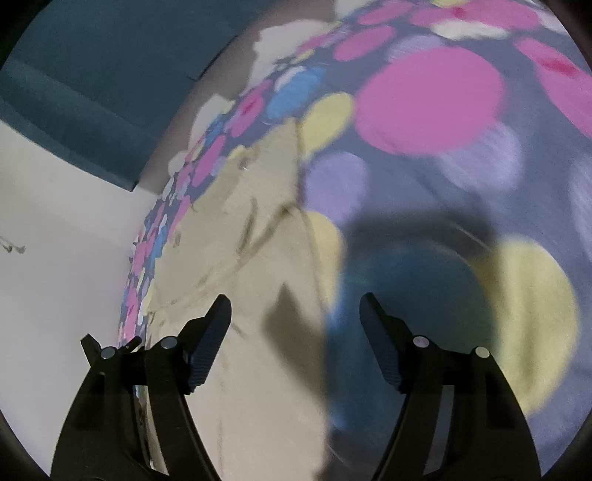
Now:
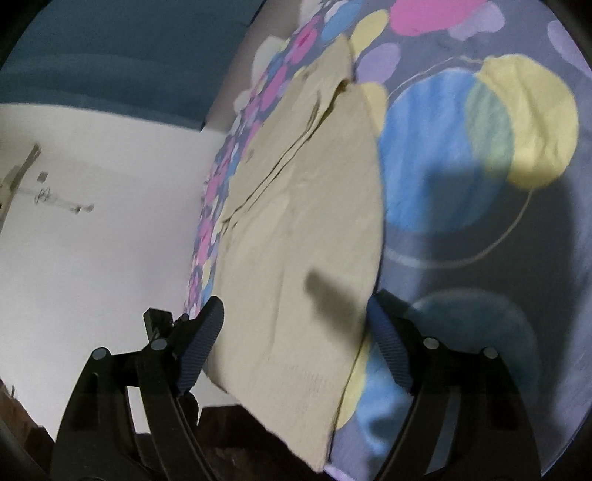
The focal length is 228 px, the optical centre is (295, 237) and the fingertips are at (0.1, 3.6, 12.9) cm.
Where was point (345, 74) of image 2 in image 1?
[289, 189]
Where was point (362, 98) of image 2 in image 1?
[309, 239]
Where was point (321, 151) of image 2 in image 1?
[254, 295]
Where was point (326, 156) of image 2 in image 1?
[261, 308]
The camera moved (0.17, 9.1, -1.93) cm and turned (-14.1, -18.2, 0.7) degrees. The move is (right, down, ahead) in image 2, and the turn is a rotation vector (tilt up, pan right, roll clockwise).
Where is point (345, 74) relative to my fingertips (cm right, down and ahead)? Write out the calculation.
Match in image 1: (289, 189)
Lens distortion: too large to triangulate
Estimated depth ≈ 21.4 cm
Right of the camera ≈ 5.9 cm
Down from the camera ≈ -19.4 cm
Offset = (right, down, depth) − fingertips = (5.9, -19.4, 21.4) − (0.1, 3.6, 12.9) = (5.8, -23.0, 8.5) cm
Between the fingers? no
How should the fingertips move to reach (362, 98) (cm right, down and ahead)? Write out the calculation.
Match in image 1: (309, 239)
Lens distortion: too large to triangulate
Estimated depth ≈ 17.6 cm
Right of the camera ≈ 6.2 cm
Down from the camera ≈ -12.9 cm
Offset = (right, down, depth) − fingertips = (6.2, -12.9, 17.6) − (0.1, 3.6, 12.9) = (6.1, -16.5, 4.7) cm
Between the fingers? no
